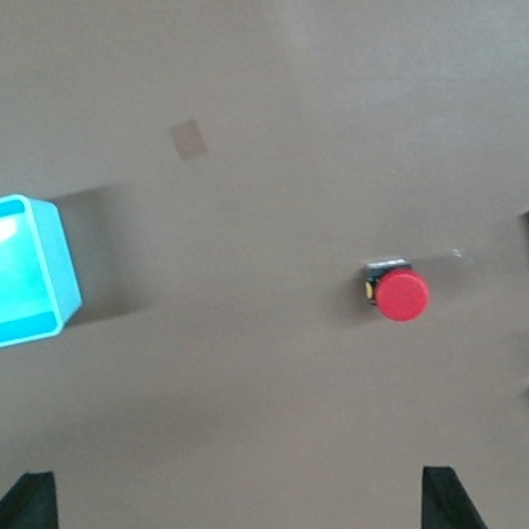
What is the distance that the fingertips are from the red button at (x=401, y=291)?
30.8 cm

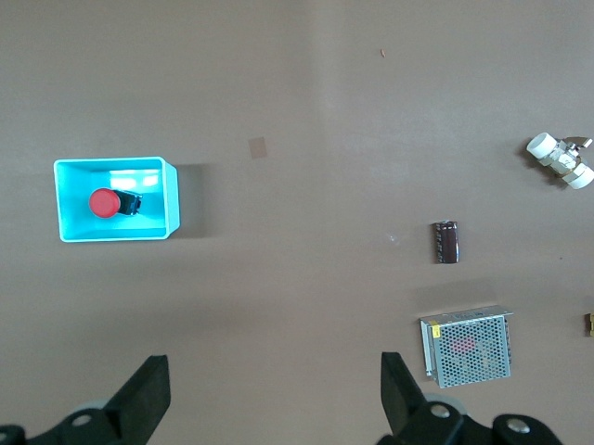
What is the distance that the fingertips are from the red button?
39.3 cm

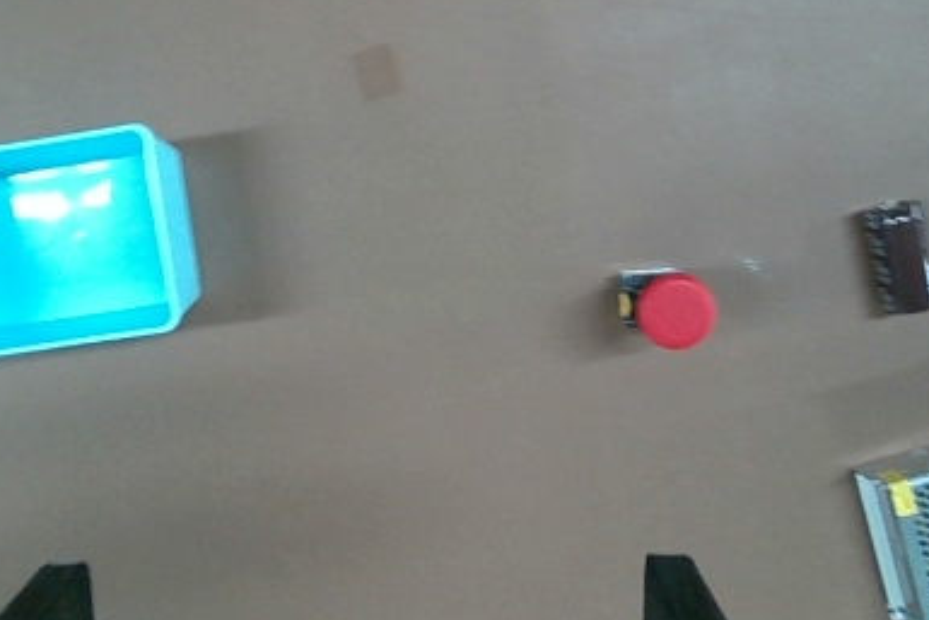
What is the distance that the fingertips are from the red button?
33.8 cm

